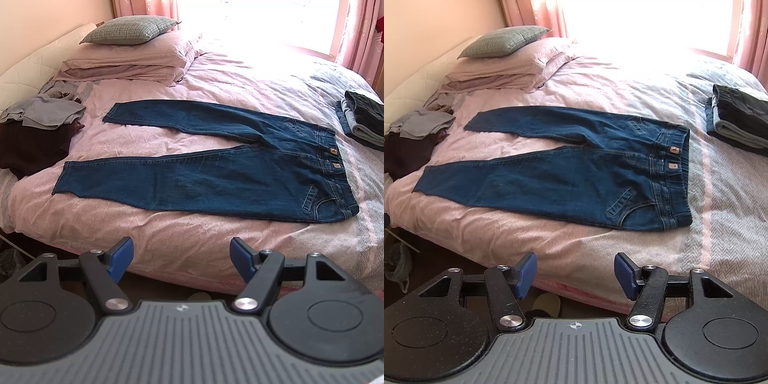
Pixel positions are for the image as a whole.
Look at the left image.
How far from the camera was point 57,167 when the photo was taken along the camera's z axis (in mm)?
599

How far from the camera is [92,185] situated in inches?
21.48

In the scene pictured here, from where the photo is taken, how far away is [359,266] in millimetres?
408

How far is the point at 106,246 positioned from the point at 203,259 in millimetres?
240

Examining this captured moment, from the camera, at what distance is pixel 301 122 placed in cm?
70.7

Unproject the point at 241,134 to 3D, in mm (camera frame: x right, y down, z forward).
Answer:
(154, -177, 648)

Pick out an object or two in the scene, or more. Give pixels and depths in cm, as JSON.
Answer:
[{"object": "bed", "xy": [188, 236], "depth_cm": 46.8}, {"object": "jeans", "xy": [218, 174], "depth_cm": 56.2}]

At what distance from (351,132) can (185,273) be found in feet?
2.619

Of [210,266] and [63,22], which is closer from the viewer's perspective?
[210,266]

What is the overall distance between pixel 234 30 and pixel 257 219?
2.039 m

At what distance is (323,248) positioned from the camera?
0.429 metres

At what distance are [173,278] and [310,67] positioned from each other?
1.385m

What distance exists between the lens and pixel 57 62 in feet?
3.283

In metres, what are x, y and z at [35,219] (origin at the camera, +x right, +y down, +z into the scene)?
(-0.464, 0.084, 0.528)

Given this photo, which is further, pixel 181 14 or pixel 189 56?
pixel 181 14

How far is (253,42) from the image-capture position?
1334 mm

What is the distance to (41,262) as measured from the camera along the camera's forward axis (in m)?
0.079

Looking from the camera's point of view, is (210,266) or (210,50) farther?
(210,50)
